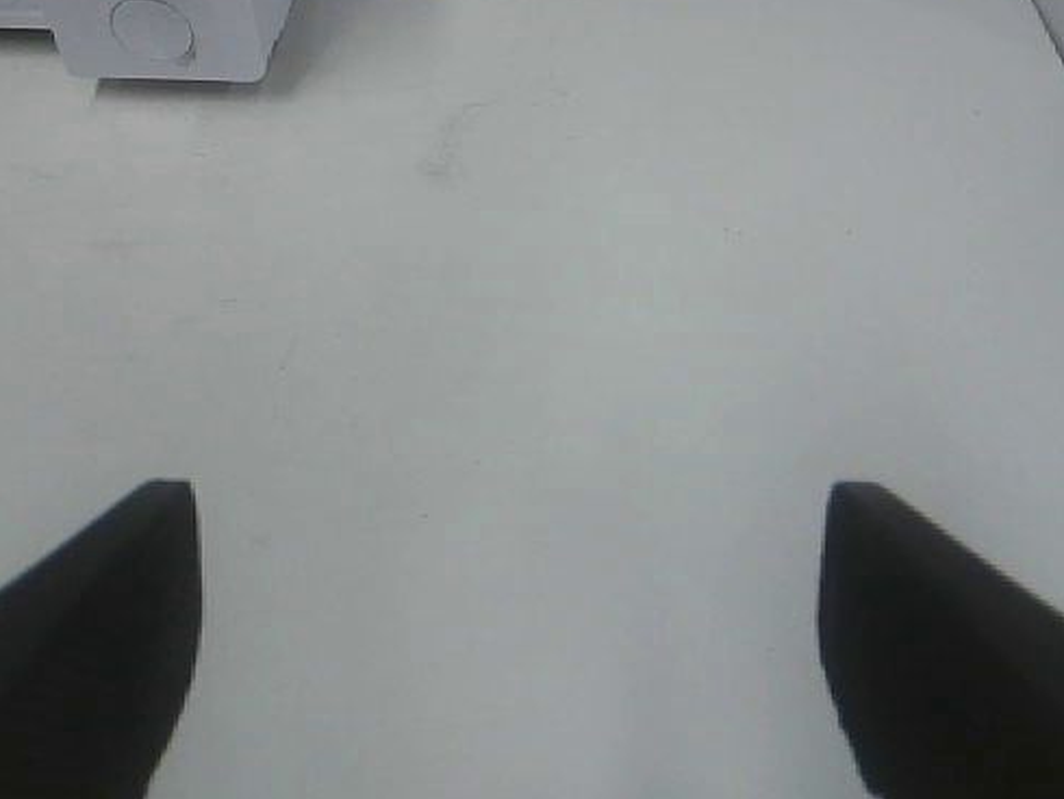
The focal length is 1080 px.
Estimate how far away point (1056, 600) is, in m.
0.36
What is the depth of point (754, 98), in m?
0.54
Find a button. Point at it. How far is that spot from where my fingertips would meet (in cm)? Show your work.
Where the fingertips would meet: at (516, 555), depth ≈ 12.0 cm
Button: at (150, 27), depth ≈ 48.9 cm
Forward = object depth - fingertip depth = 48.9 - 12.0 = 36.9 cm
Right of the fingertips ≈ -16.4 cm
Down from the fingertips ≈ -14.2 cm
Total distance = √(forward² + right² + down²) = √(36.9² + (-16.4)² + (-14.2)²) = 42.8 cm
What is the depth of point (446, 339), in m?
0.43
